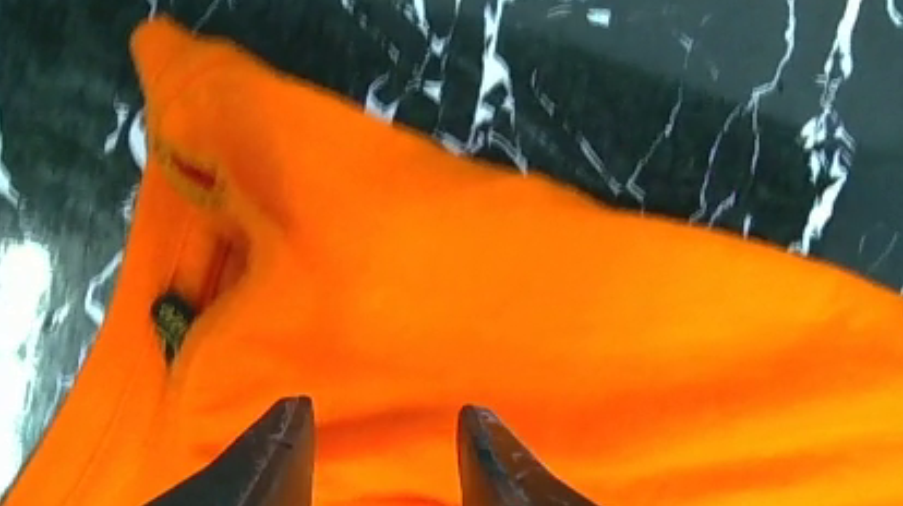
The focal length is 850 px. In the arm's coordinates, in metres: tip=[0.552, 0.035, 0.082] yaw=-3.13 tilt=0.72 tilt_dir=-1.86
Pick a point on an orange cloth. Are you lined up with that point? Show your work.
Orange cloth: pixel (777, 415)
Where the gripper would land if lowered vertically: (332, 357)
Gap right in the image ≈ 0.125 m
Gap up in the image ≈ -0.022 m
Image right, in the arm's axes = (cos(yaw), sin(yaw)) = (cos(-3.13), sin(-3.13)) = (-1.000, -0.012)
Image up, in the arm's axes = (-sin(yaw), cos(yaw)) = (0.012, -1.000)
Move = gap right × image right + gap up × image up = 0.125 × (-1.000, -0.012) + (-0.022) × (0.012, -1.000) = (-0.125, 0.020) m
New position = tip + move = (0.552, 0.035) + (-0.125, 0.020) = (0.427, 0.055) m
Distance to move = √((-0.125)² + 0.020²) = 0.127 m
Lined up (within 0.02 m)? 0.127 ≥ 0.02, so no
